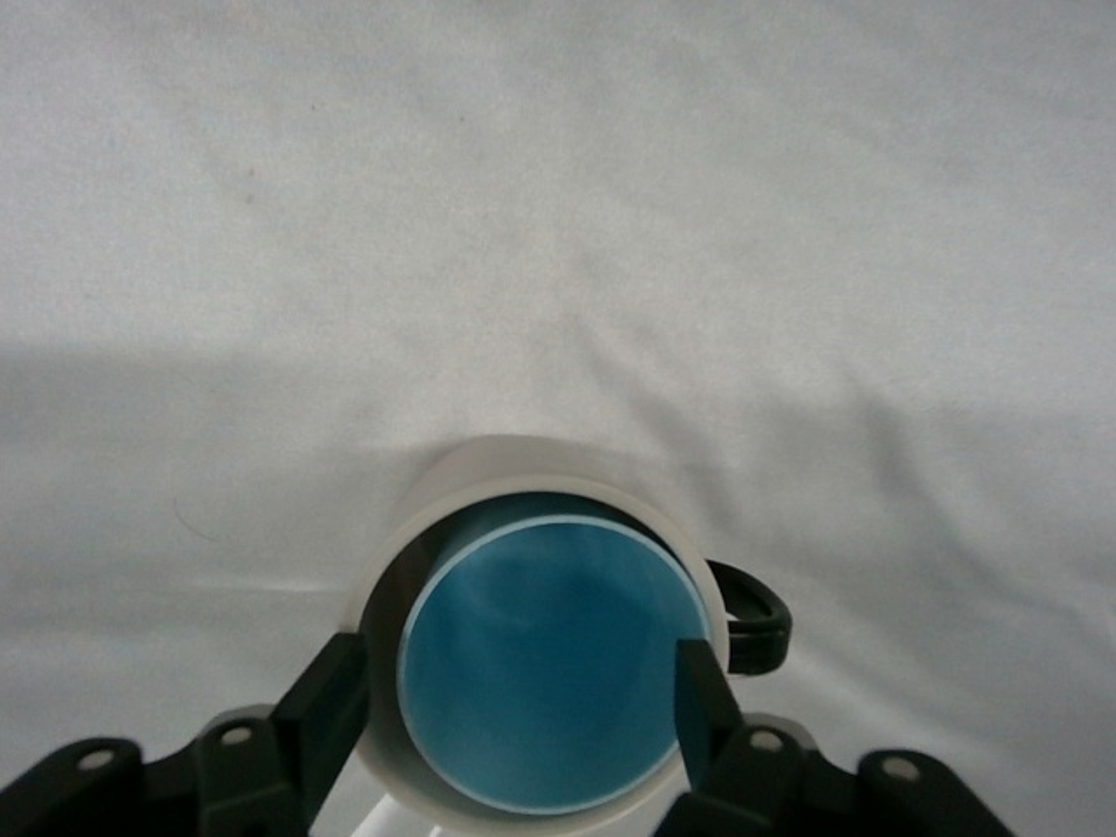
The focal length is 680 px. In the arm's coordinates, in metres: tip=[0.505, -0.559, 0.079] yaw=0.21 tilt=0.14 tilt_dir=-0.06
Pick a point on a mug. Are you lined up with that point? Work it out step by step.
Mug: at (494, 583)
Going straight down, the gripper lands at: (507, 592)
Gap right in the picture: about -0.004 m
Gap up in the picture: about 0.003 m
Picture right, in the arm's axes = (cos(yaw), sin(yaw)) = (cos(0.21), sin(0.21)) = (0.978, 0.208)
Picture up, in the arm's axes = (-sin(yaw), cos(yaw)) = (-0.208, 0.978)
Move = gap right * picture right + gap up * picture up = -0.004 * (0.978, 0.208) + 0.003 * (-0.208, 0.978) = (-0.005, 0.002) m
New position = tip + move = (0.505, -0.559) + (-0.005, 0.002) = (0.500, -0.557) m
Length of the move = sqrt((-0.005)^2 + 0.002^2) = 0.005 m
Lined up (within 0.02 m)? 0.005 < 0.02, so yes
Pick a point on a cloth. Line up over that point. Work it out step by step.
Cloth: at (780, 253)
Going straight down, the gripper lands at: (507, 592)
Gap right in the picture: about 0.101 m
Gap up in the picture: about 0.111 m
Picture right, in the arm's axes = (cos(yaw), sin(yaw)) = (cos(0.21), sin(0.21)) = (0.978, 0.208)
Picture up, in the arm's axes = (-sin(yaw), cos(yaw)) = (-0.208, 0.978)
Move = gap right * picture right + gap up * picture up = 0.101 * (0.978, 0.208) + 0.111 * (-0.208, 0.978) = (0.076, 0.130) m
New position = tip + move = (0.505, -0.559) + (0.076, 0.130) = (0.581, -0.429) m
Length of the move = sqrt(0.076^2 + 0.130^2) = 0.151 m
Already lined up (within 0.02 m)? 0.151 >= 0.02, so no
